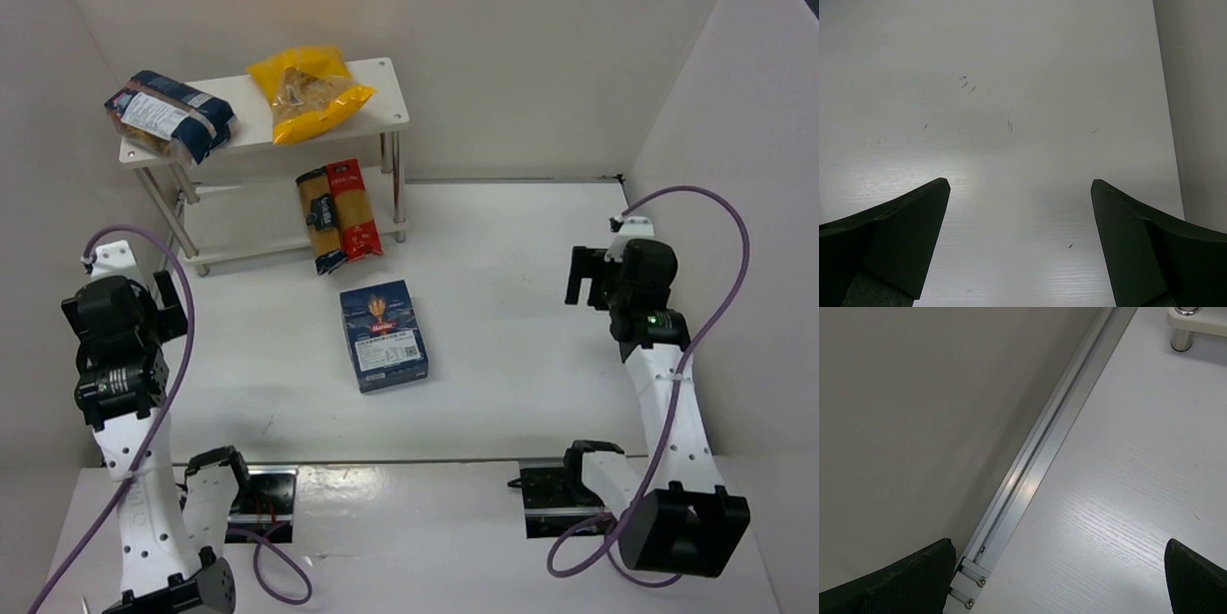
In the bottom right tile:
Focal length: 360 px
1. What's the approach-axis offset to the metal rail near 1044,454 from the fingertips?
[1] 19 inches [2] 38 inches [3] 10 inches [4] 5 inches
[3]
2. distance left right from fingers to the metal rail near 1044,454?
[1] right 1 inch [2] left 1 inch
[2]
